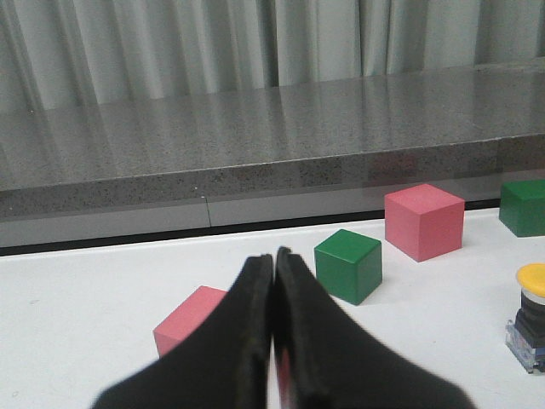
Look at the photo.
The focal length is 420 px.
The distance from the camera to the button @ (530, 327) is 31cm.
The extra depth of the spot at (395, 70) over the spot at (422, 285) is 70cm.
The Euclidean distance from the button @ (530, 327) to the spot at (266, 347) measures 30cm.
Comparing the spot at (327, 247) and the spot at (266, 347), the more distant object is the spot at (327, 247).
